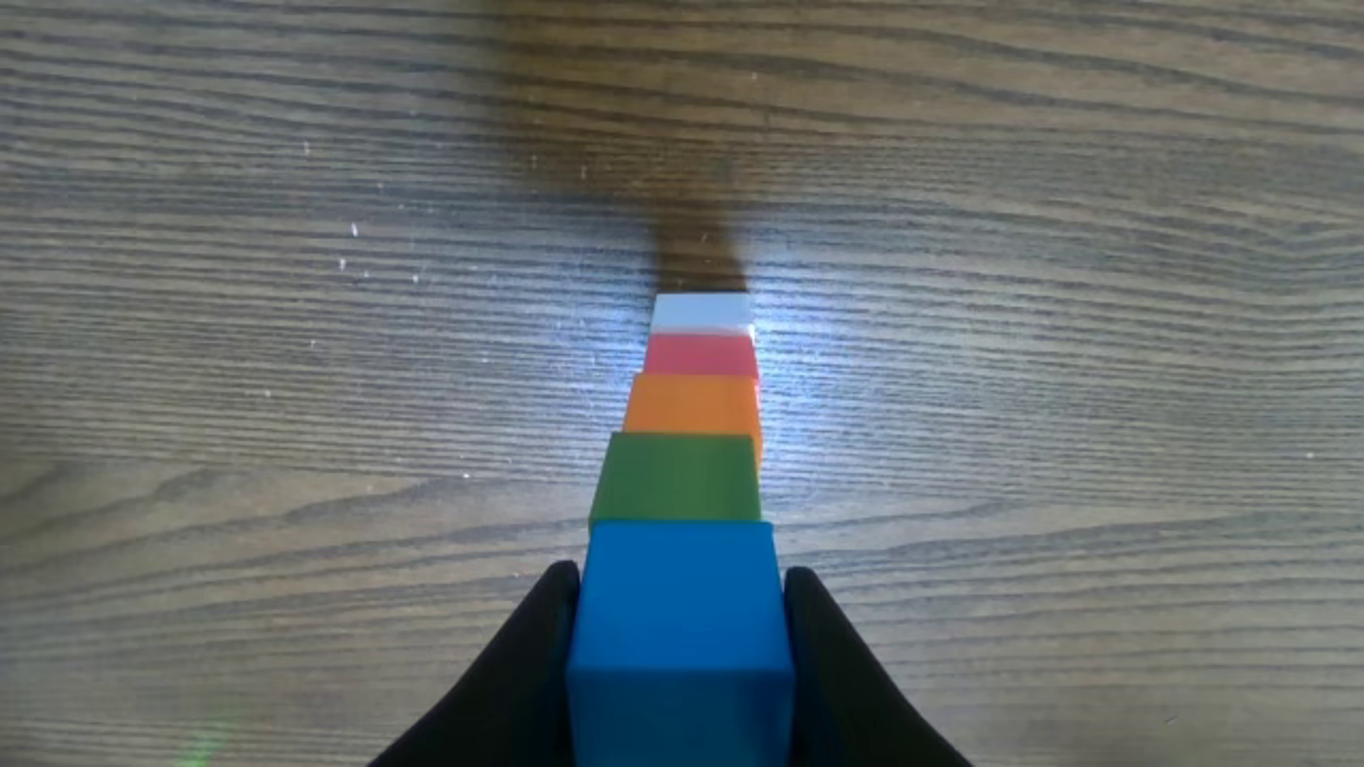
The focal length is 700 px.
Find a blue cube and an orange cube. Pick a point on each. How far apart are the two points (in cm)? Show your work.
Blue cube: at (678, 657), depth ≈ 8.0 cm
Orange cube: at (678, 403), depth ≈ 13.6 cm
Offset across the image ≈ 2.8 cm
Depth offset = 13.6 - 8.0 = 5.6 cm
Distance = √(offset across the image² + depth offset²) = √(2.8² + 5.6²) = 6.3 cm
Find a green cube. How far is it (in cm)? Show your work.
Position in the image: (678, 478)
Edge pixels: (600, 479), (756, 475)
Size in the image = √((756 - 600)² + (479 - 475)²) = 156 px
Actual size ≈ 2.5 cm
Distance from the camera = focal length · actual size / size in the image = 700 · 2.5 / 156 = 11.2 cm
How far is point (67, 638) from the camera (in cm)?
25.8
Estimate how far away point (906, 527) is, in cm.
22.7
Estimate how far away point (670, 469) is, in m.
0.116
